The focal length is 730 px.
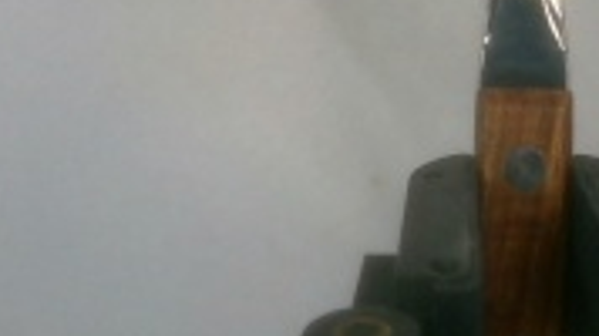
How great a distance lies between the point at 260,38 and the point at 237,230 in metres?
0.05

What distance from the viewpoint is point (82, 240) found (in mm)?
189

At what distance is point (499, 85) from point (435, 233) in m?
0.02

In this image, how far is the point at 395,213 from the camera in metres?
0.17

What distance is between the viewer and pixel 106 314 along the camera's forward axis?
18.4 cm

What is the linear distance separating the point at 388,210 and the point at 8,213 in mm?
92

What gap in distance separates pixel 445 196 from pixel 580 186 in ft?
0.05

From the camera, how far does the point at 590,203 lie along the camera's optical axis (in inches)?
3.09

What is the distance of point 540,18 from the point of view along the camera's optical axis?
8.3 cm

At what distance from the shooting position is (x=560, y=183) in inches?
3.26

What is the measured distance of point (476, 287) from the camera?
69mm

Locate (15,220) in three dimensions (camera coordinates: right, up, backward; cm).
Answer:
(-6.6, -1.3, -19.4)

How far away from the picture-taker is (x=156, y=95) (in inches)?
7.56

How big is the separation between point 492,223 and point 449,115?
0.306ft

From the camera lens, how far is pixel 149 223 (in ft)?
0.61

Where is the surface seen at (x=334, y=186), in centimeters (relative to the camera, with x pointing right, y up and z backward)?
(0.9, -0.4, -17.7)

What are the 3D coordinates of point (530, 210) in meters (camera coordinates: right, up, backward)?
(0.027, -0.005, -0.083)
